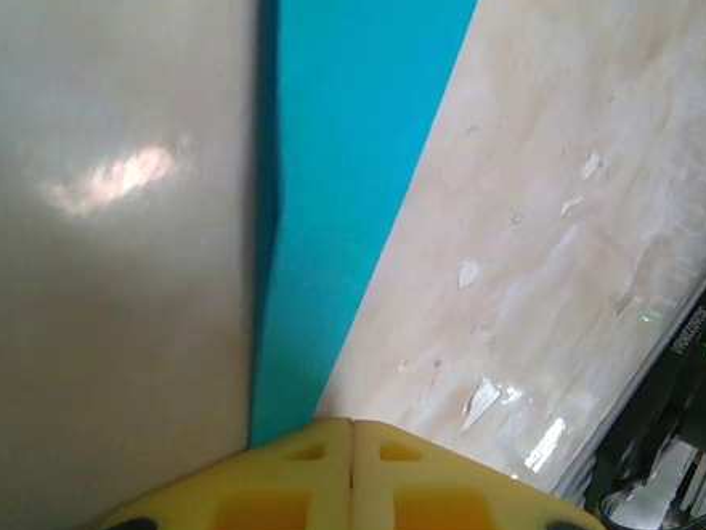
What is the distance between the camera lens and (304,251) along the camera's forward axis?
0.238 ft

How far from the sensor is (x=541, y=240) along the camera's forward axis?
0.432ft

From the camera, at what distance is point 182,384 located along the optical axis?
0.223ft

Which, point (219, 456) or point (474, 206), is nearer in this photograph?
point (219, 456)

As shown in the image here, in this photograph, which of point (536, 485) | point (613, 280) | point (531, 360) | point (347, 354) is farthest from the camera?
point (536, 485)

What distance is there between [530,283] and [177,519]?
3.65 inches

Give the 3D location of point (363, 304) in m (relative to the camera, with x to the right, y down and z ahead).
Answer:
(0.001, 0.005, 0.089)

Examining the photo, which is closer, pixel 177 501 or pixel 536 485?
pixel 177 501

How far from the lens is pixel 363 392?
0.10m

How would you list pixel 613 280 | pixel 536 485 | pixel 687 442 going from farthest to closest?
1. pixel 687 442
2. pixel 536 485
3. pixel 613 280

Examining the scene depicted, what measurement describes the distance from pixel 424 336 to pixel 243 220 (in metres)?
0.05

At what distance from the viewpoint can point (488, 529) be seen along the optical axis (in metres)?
0.07

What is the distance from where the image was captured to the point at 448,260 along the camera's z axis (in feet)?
0.34

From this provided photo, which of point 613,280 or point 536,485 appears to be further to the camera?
point 536,485

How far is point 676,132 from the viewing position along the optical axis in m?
0.18

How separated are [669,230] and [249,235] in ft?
0.66

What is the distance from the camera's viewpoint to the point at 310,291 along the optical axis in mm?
77

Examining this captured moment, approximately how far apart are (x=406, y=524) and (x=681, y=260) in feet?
0.77

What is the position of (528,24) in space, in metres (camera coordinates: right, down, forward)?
(0.026, -0.036, 0.093)

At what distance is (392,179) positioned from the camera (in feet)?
0.26

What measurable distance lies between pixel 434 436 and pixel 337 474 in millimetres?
56

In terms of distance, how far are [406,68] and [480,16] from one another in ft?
0.06

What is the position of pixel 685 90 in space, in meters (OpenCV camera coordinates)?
(0.093, -0.048, 0.173)
